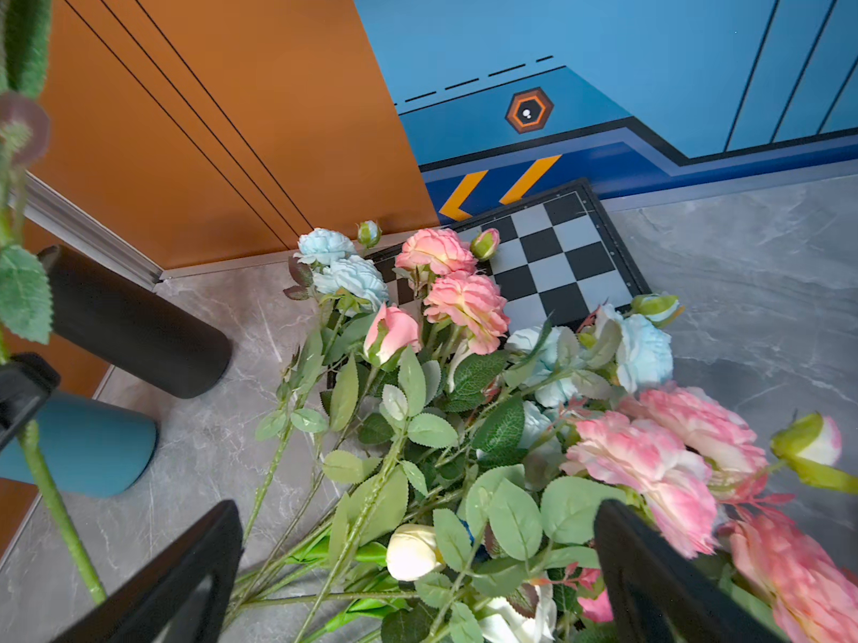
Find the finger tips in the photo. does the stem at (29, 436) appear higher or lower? Higher
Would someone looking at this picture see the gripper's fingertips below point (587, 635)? No
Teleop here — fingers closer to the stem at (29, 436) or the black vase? The stem
